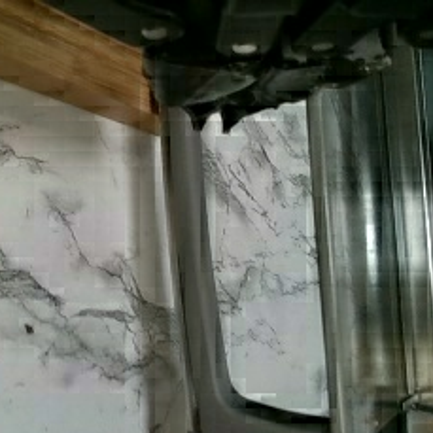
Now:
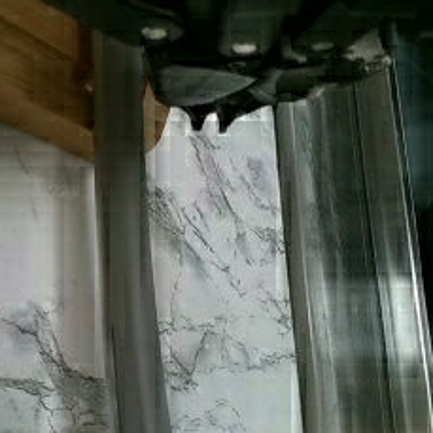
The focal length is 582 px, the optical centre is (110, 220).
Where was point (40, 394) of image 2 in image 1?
[126, 320]
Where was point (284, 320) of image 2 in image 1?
[313, 253]
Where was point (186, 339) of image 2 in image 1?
[232, 273]
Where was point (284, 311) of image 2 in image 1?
[313, 245]
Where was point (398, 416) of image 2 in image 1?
[407, 330]
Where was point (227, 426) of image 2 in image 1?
[265, 340]
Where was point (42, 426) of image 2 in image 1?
[128, 344]
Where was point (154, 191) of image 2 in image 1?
[205, 153]
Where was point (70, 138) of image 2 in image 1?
[142, 119]
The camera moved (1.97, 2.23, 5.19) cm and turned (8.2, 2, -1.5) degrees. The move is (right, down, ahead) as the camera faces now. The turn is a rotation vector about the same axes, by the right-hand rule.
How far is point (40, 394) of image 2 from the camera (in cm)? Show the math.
In image 1: (126, 320)
Lens distortion: small
With the camera's turn undone = (126, 320) rotated by (-8.2, -2, 1.5) degrees = (102, 409)
Parallax in x = 102 - 40 = 62 px
Pixels from centre = 102 - 110 = -8 px
Depth = (focal length * move right - pixels from centre * move ahead) / parallax = (582 * 1.97 - (-8) * 5.19) / 62 = (1146.54 - (-41.52)) / 62 = 1188.06 / 62 = 19.2 cm
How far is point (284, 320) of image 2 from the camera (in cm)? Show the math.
In image 1: (313, 253)
Lens distortion: small
With the camera's turn undone = (313, 253) rotated by (-8.2, -2, 1.5) degrees = (292, 342)
Parallax in y = 342 - 320 = 22 px
Pixels from centre = 342 - 220 = 122 px
Depth = (focal length * move down - pixels from centre * move ahead) / parallax = (582 * 2.23 - 122 * 5.19) / 22 = (1297.86 - 633.18) / 22 = 664.68 / 22 = 30.2 cm
